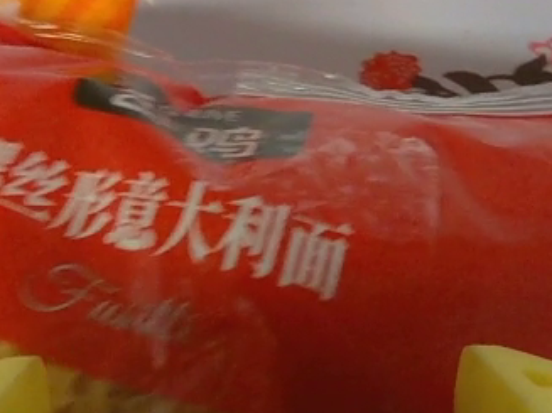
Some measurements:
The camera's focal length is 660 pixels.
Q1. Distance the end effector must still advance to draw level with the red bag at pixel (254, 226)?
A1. 25 millimeters or so.

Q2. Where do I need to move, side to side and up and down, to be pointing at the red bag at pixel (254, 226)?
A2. Shift 0 millimeters right and 10 millimeters up.

